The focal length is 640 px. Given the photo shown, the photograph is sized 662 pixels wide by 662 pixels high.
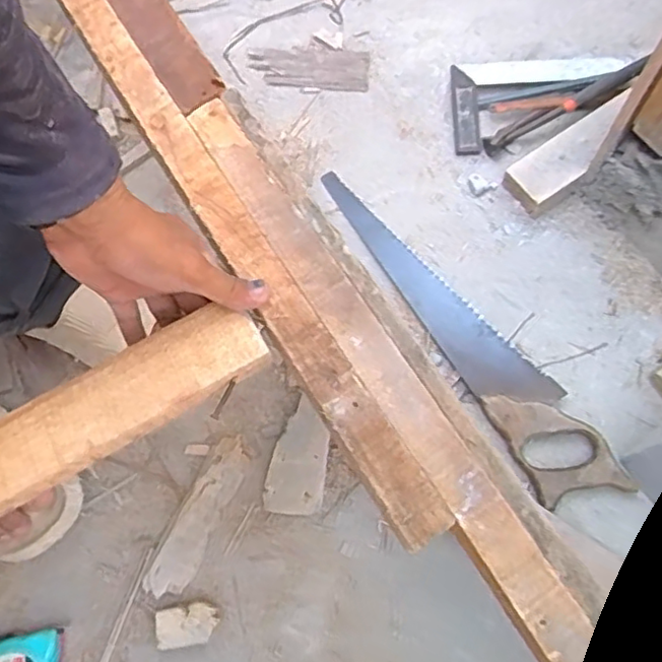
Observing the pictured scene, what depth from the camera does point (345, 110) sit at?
0.809m

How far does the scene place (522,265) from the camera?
736 millimetres

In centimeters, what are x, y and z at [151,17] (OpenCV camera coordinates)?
(-15.7, -27.4, 56.2)

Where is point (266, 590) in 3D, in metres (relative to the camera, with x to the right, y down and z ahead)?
(-0.065, 0.260, 0.644)

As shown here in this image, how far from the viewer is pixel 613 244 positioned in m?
0.731

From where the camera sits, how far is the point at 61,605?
0.640 meters

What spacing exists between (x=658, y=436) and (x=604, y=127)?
1.164 ft

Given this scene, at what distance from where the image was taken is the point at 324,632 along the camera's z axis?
0.629 meters

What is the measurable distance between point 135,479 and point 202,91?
1.304 ft

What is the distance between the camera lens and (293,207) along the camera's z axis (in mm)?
499

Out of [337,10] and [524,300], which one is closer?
[524,300]

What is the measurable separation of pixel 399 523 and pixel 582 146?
0.515 m

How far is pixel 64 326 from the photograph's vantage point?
675mm

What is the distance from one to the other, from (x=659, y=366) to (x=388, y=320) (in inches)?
15.46

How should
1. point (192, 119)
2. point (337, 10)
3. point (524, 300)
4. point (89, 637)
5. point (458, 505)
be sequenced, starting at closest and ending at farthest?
point (458, 505)
point (192, 119)
point (89, 637)
point (524, 300)
point (337, 10)

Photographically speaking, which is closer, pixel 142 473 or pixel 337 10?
pixel 142 473

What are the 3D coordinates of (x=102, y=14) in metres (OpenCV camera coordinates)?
(-0.204, -0.281, 0.573)

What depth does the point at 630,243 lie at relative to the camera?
726 mm

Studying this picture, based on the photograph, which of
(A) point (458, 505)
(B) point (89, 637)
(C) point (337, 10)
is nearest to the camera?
(A) point (458, 505)

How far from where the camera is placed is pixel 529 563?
1.335ft

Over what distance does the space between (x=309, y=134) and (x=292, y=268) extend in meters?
0.372

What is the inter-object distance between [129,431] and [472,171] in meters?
0.512

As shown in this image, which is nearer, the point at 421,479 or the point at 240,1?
the point at 421,479
